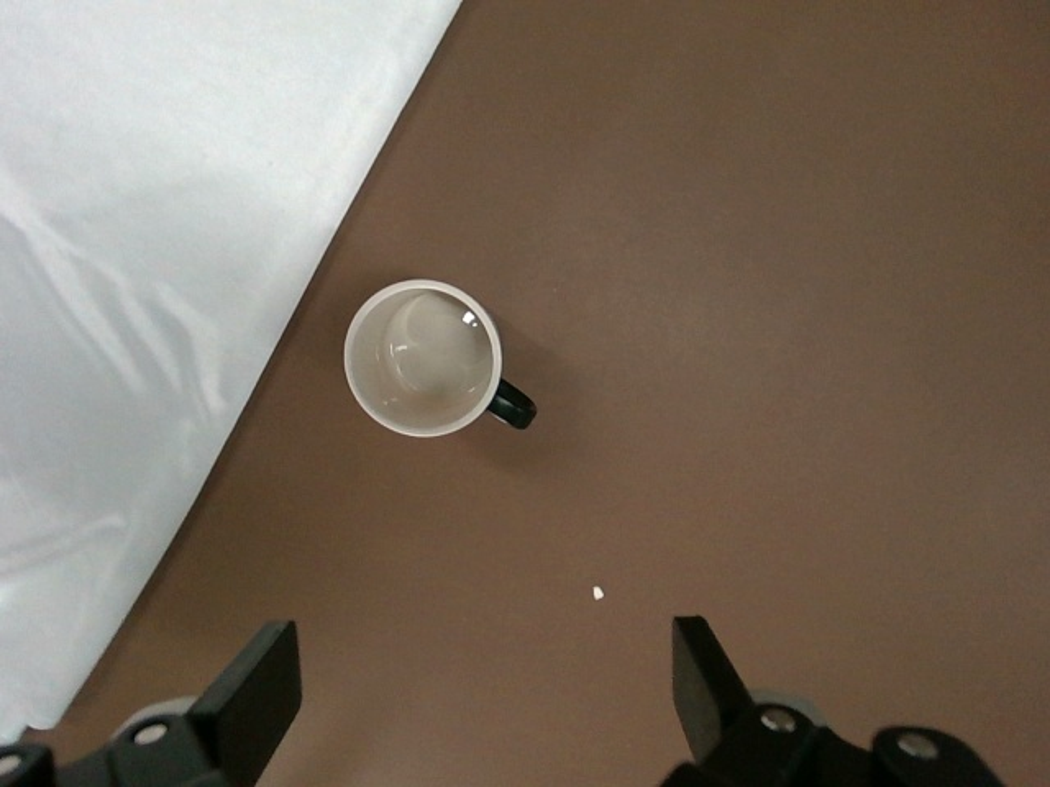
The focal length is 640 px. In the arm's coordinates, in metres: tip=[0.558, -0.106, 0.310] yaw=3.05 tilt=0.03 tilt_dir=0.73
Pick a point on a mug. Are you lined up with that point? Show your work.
Mug: at (420, 351)
Spot straight below the gripper: (518, 418)
Offset right in the picture ≈ -0.070 m
Offset up in the picture ≈ 0.051 m
Picture right, in the arm's axes = (cos(yaw), sin(yaw)) = (cos(3.05), sin(3.05)) = (-0.996, 0.091)
Picture up, in the arm's axes = (-sin(yaw), cos(yaw)) = (-0.091, -0.996)
Move = offset right × picture right + offset up × picture up = -0.070 × (-0.996, 0.091) + 0.051 × (-0.091, -0.996) = (0.065, -0.057) m
New position = tip + move = (0.558, -0.106) + (0.065, -0.057) = (0.623, -0.163) m
Length of the move = √(0.065² + (-0.057)²) = 0.086 m
Lined up (within 0.02 m)? 0.086 ≥ 0.02, so no
